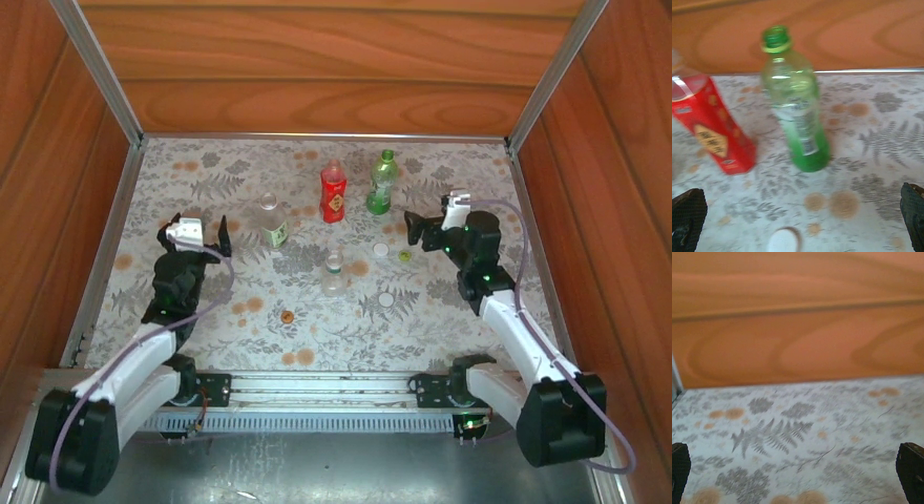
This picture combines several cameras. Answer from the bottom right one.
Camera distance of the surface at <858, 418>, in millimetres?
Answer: Roughly 434 mm
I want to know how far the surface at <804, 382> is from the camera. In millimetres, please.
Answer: Roughly 616 mm
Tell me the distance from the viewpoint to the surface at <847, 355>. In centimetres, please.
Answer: Roughly 58.7 cm
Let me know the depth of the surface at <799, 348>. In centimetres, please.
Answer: Roughly 57.1 cm
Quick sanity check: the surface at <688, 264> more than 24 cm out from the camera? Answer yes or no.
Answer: Yes
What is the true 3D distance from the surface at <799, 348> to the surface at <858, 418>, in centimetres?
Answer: Roughly 23.9 cm
